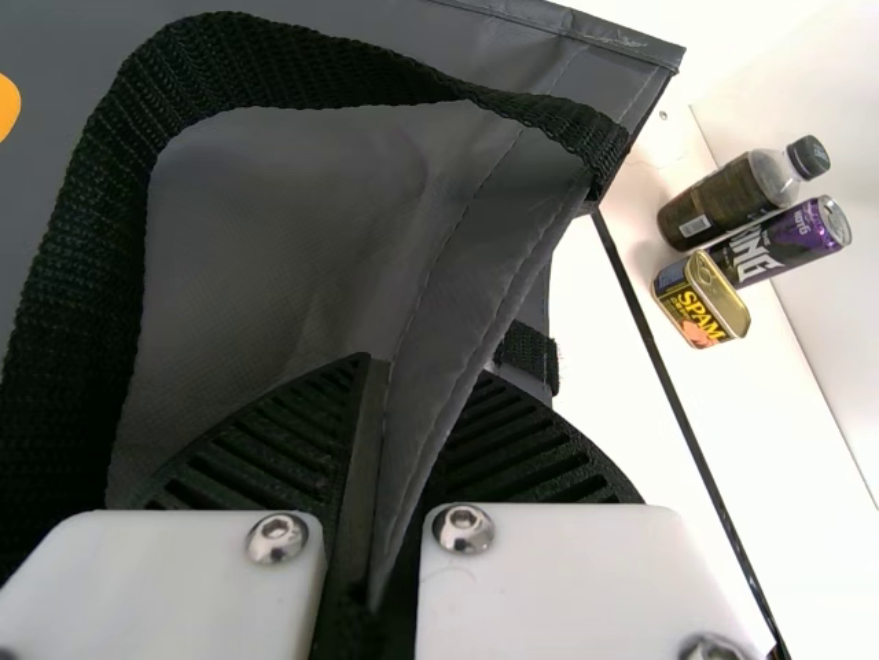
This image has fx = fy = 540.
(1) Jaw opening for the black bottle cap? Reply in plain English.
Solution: I'd say 3.2 centimetres.
